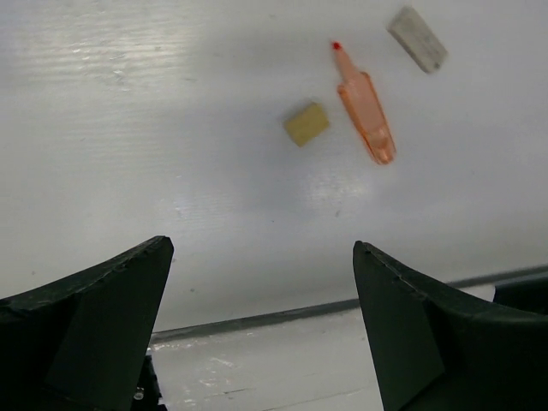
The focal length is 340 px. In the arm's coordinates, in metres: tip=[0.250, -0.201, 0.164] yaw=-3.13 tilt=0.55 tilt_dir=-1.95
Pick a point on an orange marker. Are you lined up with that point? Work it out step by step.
Orange marker: pixel (356, 92)
Where the gripper would land: (227, 164)
Gap right in the image ≈ 0.107 m
Gap up in the image ≈ 0.059 m
Image right, in the arm's axes = (cos(yaw), sin(yaw)) = (cos(-3.13), sin(-3.13)) = (-1.000, -0.012)
Image up, in the arm's axes = (-sin(yaw), cos(yaw)) = (0.012, -1.000)
Move = gap right × image right + gap up × image up = 0.107 × (-1.000, -0.012) + 0.059 × (0.012, -1.000) = (-0.106, -0.060) m
New position = tip + move = (0.250, -0.201) + (-0.106, -0.060) = (0.144, -0.261) m
Length of the move = √((-0.106)² + (-0.060)²) = 0.122 m
Lined up (within 0.02 m)? 0.122 ≥ 0.02, so no
